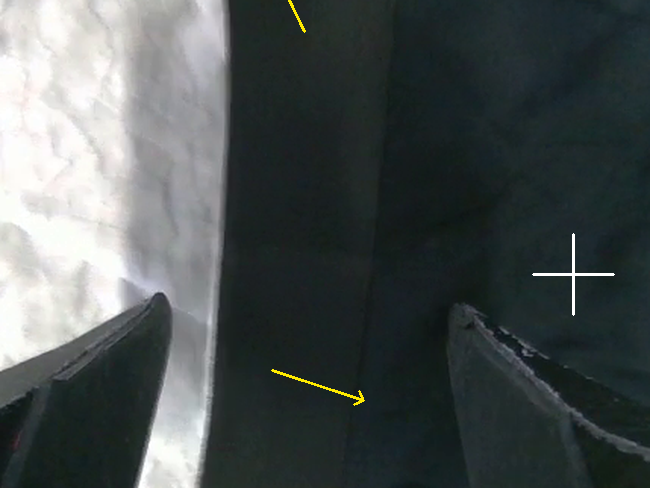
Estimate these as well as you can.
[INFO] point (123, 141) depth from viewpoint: 0.146m
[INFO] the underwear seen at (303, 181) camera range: 0.145m
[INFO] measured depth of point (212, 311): 0.154m
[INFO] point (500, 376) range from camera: 0.102m
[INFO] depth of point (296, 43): 0.138m
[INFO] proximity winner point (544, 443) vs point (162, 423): Point (544, 443)
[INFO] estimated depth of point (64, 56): 0.142m
